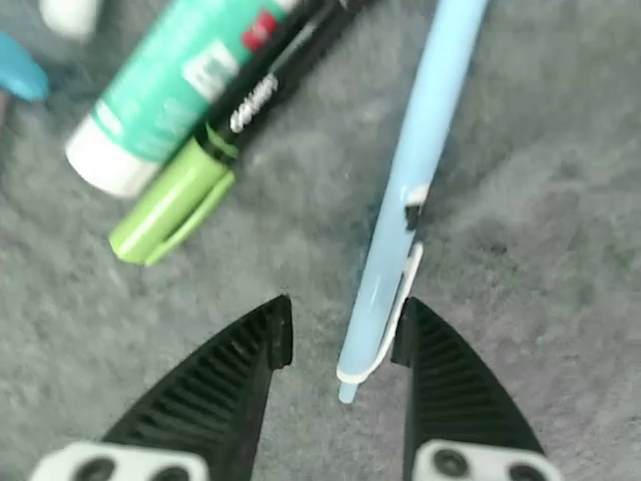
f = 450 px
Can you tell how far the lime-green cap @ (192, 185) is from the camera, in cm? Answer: 11.4 centimeters or so.
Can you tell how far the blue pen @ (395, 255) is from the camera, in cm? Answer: 12.3 centimeters or so.
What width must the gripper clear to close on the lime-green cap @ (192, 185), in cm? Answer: My estimate is 1.5 centimeters.
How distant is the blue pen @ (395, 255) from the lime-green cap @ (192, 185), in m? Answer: Roughly 0.056 meters.
